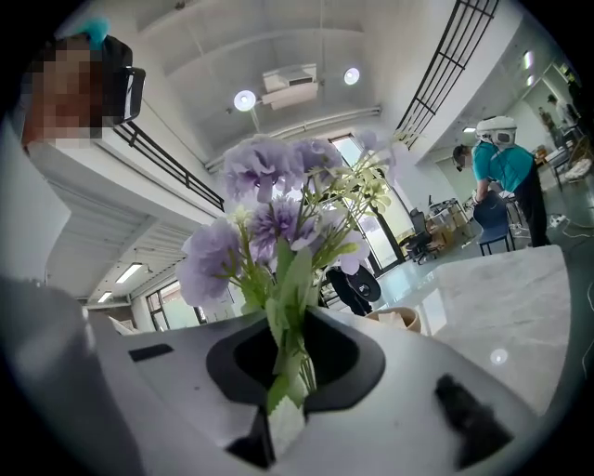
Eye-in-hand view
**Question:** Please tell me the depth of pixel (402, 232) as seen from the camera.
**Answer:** Estimated at 3439 mm.

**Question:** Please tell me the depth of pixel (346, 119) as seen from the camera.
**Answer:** Estimated at 3827 mm.

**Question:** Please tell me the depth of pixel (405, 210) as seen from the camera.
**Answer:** Estimated at 3555 mm.

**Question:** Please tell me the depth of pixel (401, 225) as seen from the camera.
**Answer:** Estimated at 3485 mm.

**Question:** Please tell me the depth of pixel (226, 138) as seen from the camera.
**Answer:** Estimated at 3752 mm.

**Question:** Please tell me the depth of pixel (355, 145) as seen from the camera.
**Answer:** Estimated at 4218 mm.

